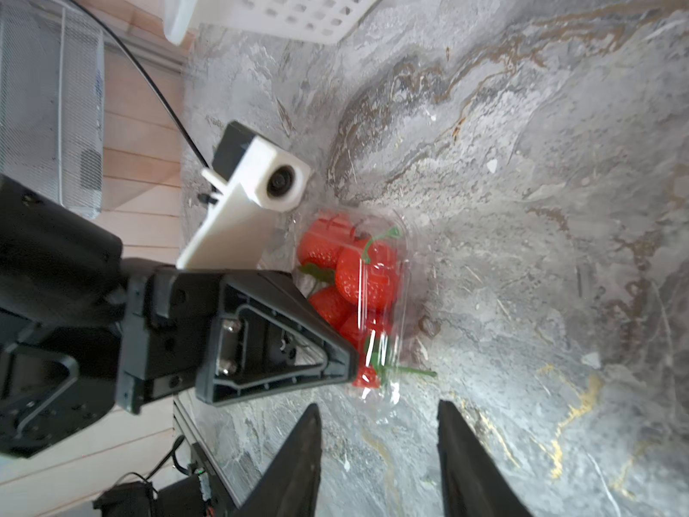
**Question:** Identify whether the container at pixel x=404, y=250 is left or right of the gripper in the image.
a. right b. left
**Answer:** a

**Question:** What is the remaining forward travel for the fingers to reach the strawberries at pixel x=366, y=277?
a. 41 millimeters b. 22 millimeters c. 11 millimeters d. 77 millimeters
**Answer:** d

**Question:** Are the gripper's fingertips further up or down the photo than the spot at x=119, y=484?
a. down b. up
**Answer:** b

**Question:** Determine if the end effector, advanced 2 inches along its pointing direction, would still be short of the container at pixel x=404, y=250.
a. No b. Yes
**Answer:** b

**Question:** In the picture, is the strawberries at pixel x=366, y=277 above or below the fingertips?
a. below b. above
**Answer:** b

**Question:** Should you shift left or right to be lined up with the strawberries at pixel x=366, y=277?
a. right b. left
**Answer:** b

